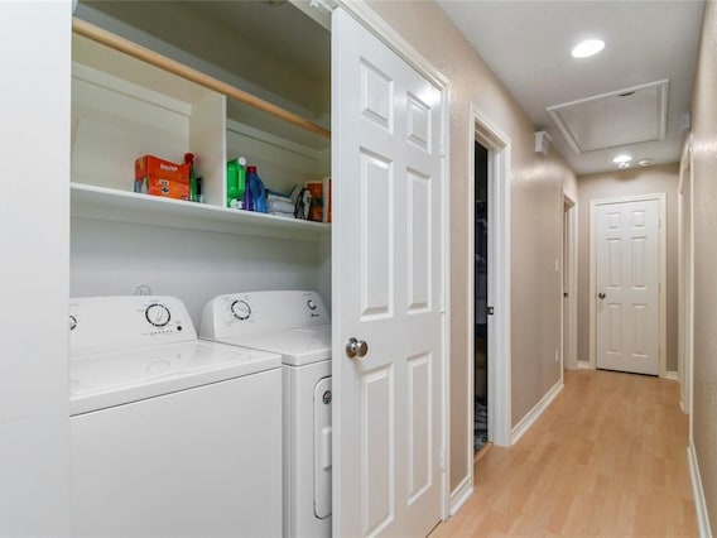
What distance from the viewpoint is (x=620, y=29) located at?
83.9 inches

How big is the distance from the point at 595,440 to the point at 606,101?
2.37m

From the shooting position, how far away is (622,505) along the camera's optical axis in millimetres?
2124

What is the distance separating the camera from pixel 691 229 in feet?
9.48

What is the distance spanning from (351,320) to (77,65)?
4.14 ft

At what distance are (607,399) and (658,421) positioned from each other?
1.76 ft

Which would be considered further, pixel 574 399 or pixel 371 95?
pixel 574 399

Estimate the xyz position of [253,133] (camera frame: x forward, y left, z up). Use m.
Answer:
(1.95, 0.51, 0.66)

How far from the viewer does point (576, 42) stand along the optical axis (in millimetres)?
2242

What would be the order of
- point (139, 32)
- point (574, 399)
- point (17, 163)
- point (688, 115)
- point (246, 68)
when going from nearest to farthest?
1. point (17, 163)
2. point (139, 32)
3. point (246, 68)
4. point (688, 115)
5. point (574, 399)

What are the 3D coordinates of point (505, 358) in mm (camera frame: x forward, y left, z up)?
(2748, -973, -591)

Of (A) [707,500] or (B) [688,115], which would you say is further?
(B) [688,115]

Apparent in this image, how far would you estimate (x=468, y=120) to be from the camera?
2.23 metres

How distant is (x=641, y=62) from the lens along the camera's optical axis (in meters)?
2.43

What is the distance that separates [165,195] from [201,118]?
1.33 ft

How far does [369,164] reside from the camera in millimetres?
1429

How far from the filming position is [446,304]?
76.6 inches

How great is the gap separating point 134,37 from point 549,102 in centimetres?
268

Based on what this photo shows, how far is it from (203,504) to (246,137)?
1548 mm

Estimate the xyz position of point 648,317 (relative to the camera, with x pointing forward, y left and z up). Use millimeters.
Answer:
(4726, -3255, -547)

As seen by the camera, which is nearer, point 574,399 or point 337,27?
point 337,27

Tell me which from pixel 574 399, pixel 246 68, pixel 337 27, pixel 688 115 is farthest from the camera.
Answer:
pixel 574 399

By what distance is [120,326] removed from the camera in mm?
1304
